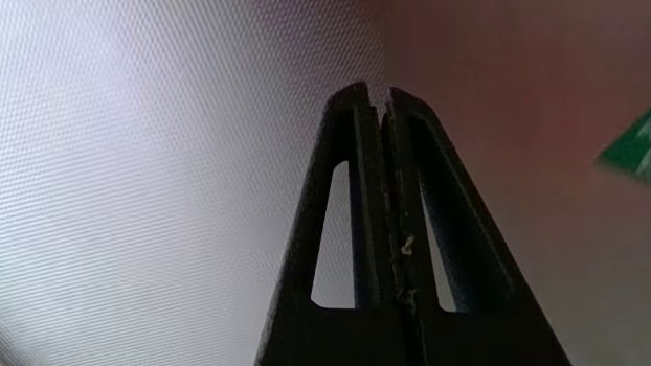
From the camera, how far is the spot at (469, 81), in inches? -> Close to 14 in.
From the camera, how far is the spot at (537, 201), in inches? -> Close to 16 in.
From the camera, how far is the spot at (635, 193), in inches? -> Close to 15 in.
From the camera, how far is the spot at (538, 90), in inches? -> Close to 14 in.
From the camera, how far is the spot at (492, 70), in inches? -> Close to 14 in.
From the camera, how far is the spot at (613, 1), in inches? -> Close to 12 in.
